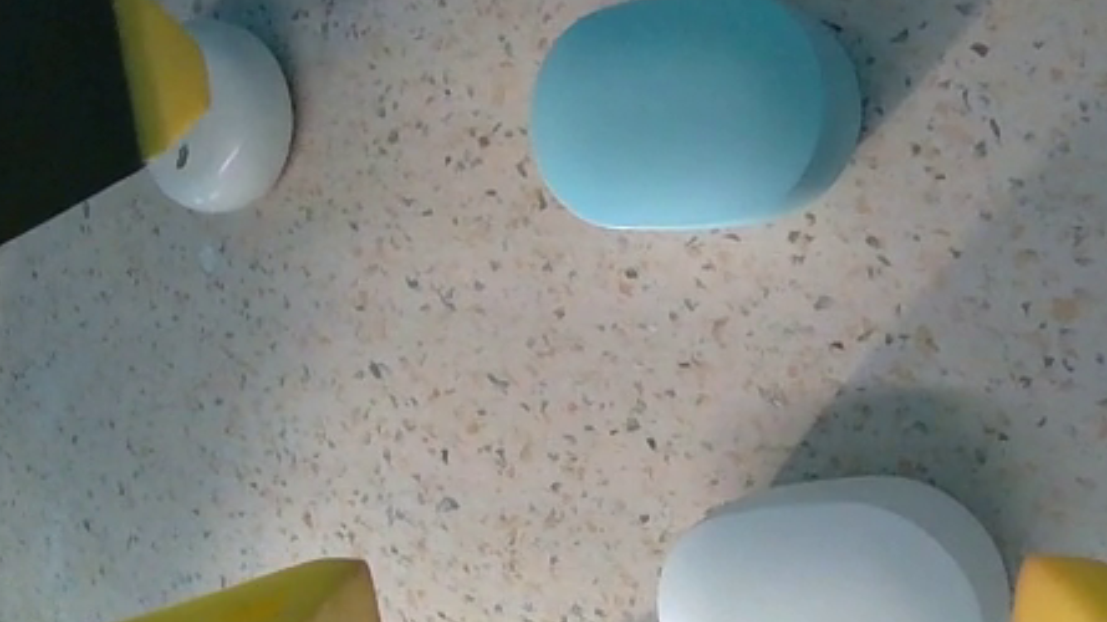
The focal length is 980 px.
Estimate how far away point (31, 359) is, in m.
0.332
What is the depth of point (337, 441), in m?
0.253
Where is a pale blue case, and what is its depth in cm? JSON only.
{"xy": [695, 108], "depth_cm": 16.1}
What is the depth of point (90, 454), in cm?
31.6
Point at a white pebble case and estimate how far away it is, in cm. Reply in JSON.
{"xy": [832, 608], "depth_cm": 15.5}
